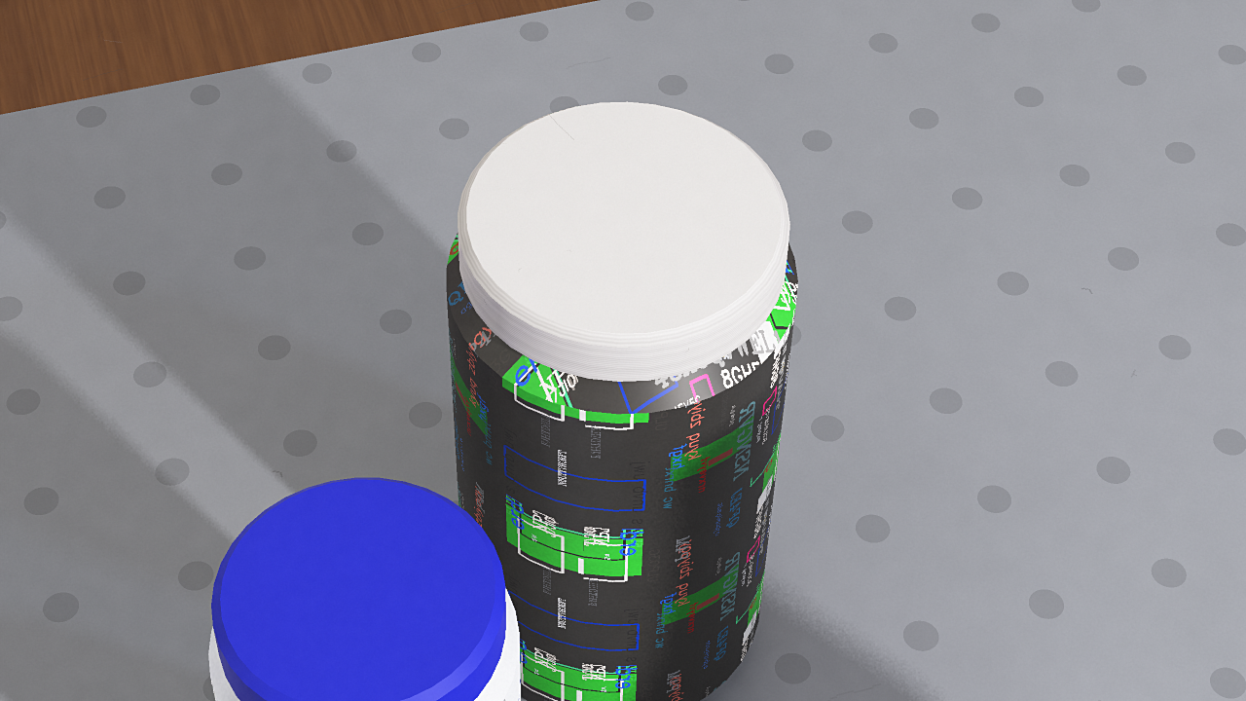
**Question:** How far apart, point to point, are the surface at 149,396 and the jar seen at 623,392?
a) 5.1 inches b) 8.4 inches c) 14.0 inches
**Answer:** b) 8.4 inches

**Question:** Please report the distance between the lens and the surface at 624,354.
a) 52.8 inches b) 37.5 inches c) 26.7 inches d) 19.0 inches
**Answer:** d) 19.0 inches

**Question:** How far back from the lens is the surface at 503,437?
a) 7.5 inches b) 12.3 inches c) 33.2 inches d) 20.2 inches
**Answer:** d) 20.2 inches

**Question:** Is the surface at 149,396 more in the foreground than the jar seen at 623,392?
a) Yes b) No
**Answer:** b) No

